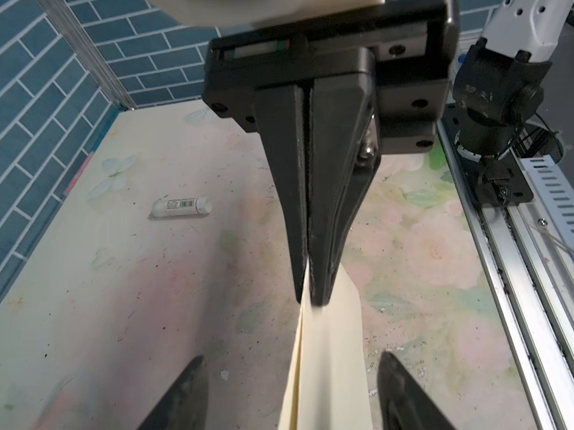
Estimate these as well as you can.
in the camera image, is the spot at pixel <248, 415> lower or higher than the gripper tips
lower
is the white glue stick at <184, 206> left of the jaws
yes
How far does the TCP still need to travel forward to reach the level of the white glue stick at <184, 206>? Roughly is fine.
36 centimetres
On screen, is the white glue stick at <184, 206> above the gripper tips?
yes
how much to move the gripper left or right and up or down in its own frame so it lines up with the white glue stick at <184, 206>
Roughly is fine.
left 17 centimetres, down 14 centimetres
